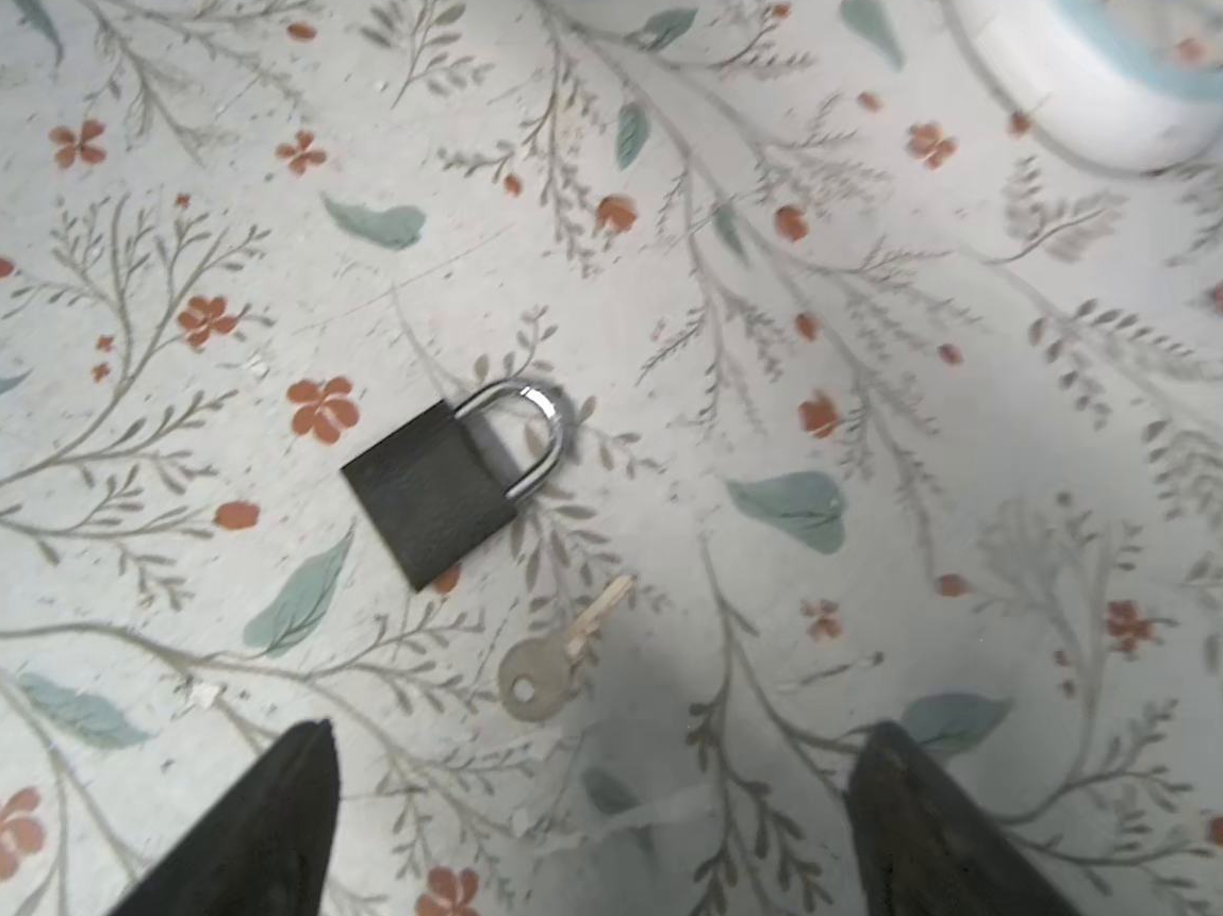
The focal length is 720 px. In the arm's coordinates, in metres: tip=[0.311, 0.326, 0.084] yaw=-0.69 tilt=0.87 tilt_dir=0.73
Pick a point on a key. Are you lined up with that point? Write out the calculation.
Key: pixel (533, 673)
Spot straight below the gripper: (536, 726)
Gap right in the picture ≈ -0.001 m
Gap up in the picture ≈ 0.009 m
Picture right, in the arm's axes = (cos(yaw), sin(yaw)) = (cos(-0.69), sin(-0.69)) = (0.771, -0.637)
Picture up, in the arm's axes = (-sin(yaw), cos(yaw)) = (0.637, 0.771)
Move = gap right × picture right + gap up × picture up = -0.001 × (0.771, -0.637) + 0.009 × (0.637, 0.771) = (0.005, 0.008) m
Target = tip + move = (0.311, 0.326) + (0.005, 0.008) = (0.316, 0.334) m
Length of the move = √(0.005² + 0.008²) = 0.009 m
Lined up (within 0.02 m)? 0.009 < 0.02, so yes
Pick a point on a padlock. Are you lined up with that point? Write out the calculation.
Padlock: pixel (427, 487)
Spot straight below the gripper: (536, 726)
Gap right in the picture ≈ -0.028 m
Gap up in the picture ≈ 0.046 m
Picture right, in the arm's axes = (cos(yaw), sin(yaw)) = (cos(-0.69), sin(-0.69)) = (0.771, -0.637)
Picture up, in the arm's axes = (-sin(yaw), cos(yaw)) = (0.637, 0.771)
Move = gap right × picture right + gap up × picture up = -0.028 × (0.771, -0.637) + 0.046 × (0.637, 0.771) = (0.008, 0.053) m
Target = tip + move = (0.311, 0.326) + (0.008, 0.053) = (0.319, 0.379) m
Length of the move = √(0.008² + 0.053²) = 0.054 m
Lined up (within 0.02 m)? 0.054 ≥ 0.02, so no
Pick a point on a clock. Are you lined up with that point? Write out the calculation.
Clock: pixel (1116, 9)
Spot straight below the gripper: (536, 726)
Gap right in the picture ≈ 0.174 m
Gap up in the picture ≈ 0.189 m
Picture right, in the arm's axes = (cos(yaw), sin(yaw)) = (cos(-0.69), sin(-0.69)) = (0.771, -0.637)
Picture up, in the arm's axes = (-sin(yaw), cos(yaw)) = (0.637, 0.771)
Move = gap right × picture right + gap up × picture up = 0.174 × (0.771, -0.637) + 0.189 × (0.637, 0.771) = (0.255, 0.035) m
Target = tip + move = (0.311, 0.326) + (0.255, 0.035) = (0.566, 0.361) m
Length of the move = √(0.255² + 0.035²) = 0.257 m
Lined up (within 0.02 m)? 0.257 ≥ 0.02, so no
